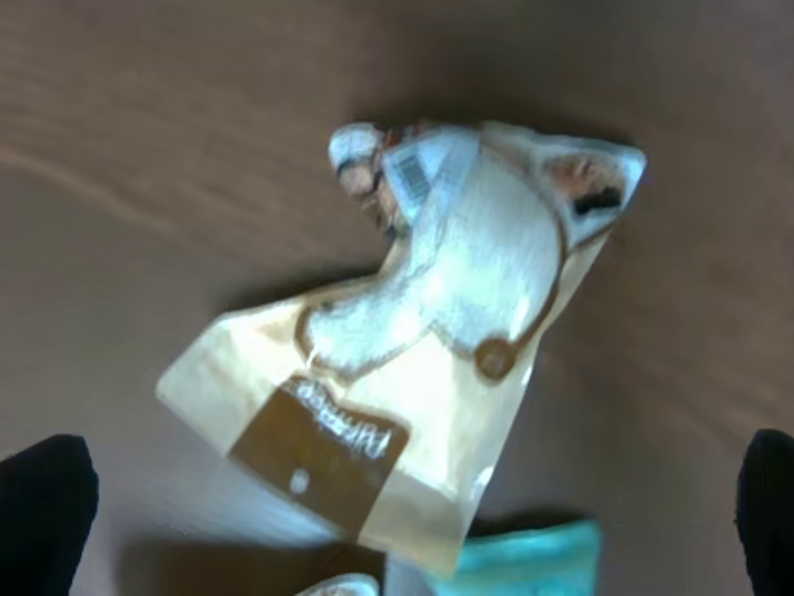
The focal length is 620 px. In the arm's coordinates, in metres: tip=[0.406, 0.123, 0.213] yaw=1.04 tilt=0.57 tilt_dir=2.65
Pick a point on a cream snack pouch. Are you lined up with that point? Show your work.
Cream snack pouch: at (349, 385)
Spot straight below the gripper: (393, 372)
Gap right in the image ≈ -0.021 m
Gap up in the image ≈ -0.006 m
Image right, in the arm's axes = (cos(yaw), sin(yaw)) = (cos(1.04), sin(1.04)) = (0.506, 0.862)
Image up, in the arm's axes = (-sin(yaw), cos(yaw)) = (-0.862, 0.506)
Move = gap right * image right + gap up * image up = -0.021 * (0.506, 0.862) + (-0.006) * (-0.862, 0.506) = (-0.005, -0.021) m
Target = tip + move = (0.406, 0.123) + (-0.005, -0.021) = (0.401, 0.102) m
Length of the move = sqrt((-0.005)^2 + (-0.021)^2) = 0.022 m
Lined up (within 0.02 m)? 0.022 >= 0.02, so no
